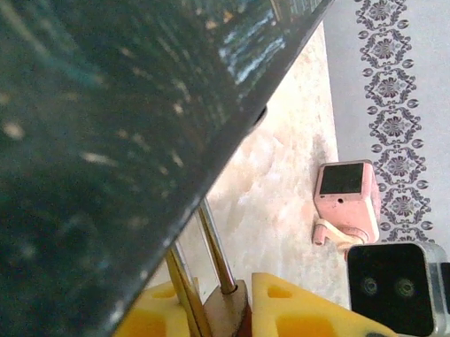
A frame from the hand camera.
the padlock at column 231, row 318 lateral offset from jaws ... Right 0.1 cm
